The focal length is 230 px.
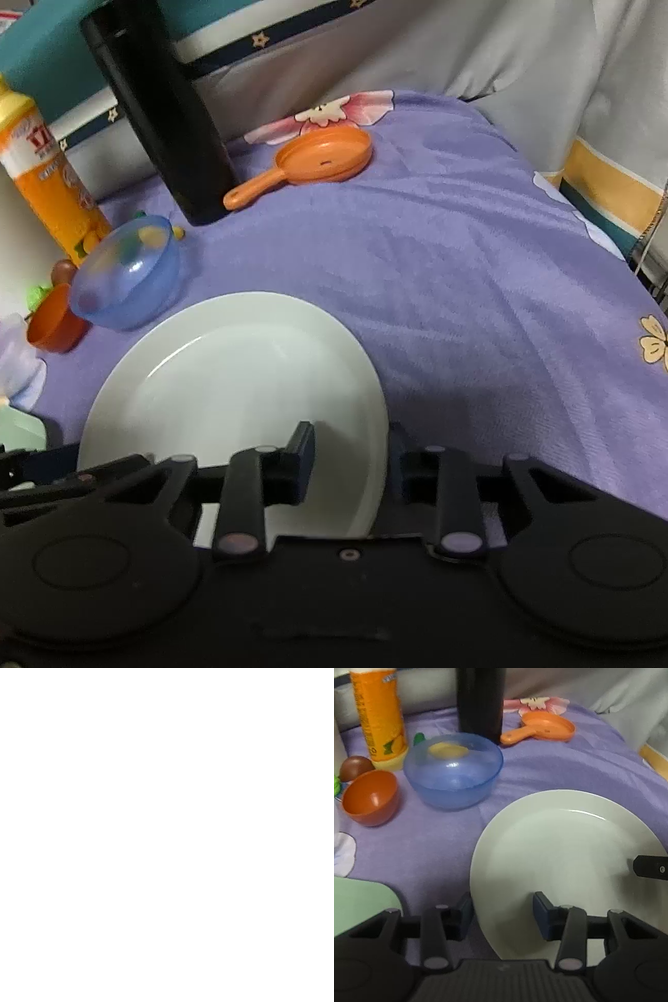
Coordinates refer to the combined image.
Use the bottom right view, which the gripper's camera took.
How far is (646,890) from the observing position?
17.5 cm

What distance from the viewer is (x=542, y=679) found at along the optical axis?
0.33 metres

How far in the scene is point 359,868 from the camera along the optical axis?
0.610 feet

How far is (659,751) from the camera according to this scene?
39.9 cm

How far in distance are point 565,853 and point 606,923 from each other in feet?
0.36

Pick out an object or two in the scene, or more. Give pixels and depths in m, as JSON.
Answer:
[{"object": "purple cloth", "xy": [439, 844], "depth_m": 0.208}, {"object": "orange bowl", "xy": [371, 797], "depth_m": 0.219}]

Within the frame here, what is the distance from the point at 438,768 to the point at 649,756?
1.478 ft

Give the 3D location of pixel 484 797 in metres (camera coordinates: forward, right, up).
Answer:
(0.246, -0.018, 0.041)

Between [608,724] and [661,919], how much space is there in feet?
1.32

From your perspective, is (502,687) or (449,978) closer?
(449,978)

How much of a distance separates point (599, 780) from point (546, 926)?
0.24 meters

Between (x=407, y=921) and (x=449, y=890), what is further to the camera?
(x=449, y=890)

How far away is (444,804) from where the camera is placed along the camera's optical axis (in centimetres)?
21.4

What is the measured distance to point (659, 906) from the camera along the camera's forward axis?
16.0cm

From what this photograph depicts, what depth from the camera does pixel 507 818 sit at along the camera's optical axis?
0.20m

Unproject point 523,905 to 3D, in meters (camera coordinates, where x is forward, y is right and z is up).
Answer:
(0.165, 0.016, -0.053)

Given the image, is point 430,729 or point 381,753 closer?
point 381,753

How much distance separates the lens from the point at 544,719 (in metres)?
0.37
